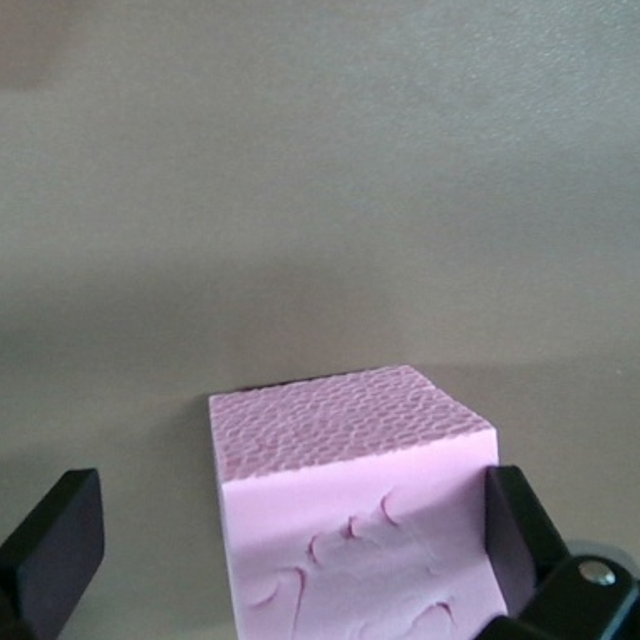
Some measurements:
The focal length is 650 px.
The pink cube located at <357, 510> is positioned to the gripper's right.
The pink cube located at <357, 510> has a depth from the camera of 13.8 centimeters.
